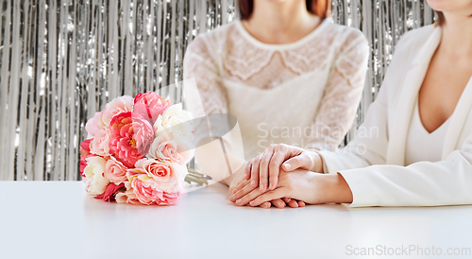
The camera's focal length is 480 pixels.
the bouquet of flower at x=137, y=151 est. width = 20.9 cm
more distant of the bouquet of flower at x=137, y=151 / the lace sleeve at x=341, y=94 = The lace sleeve
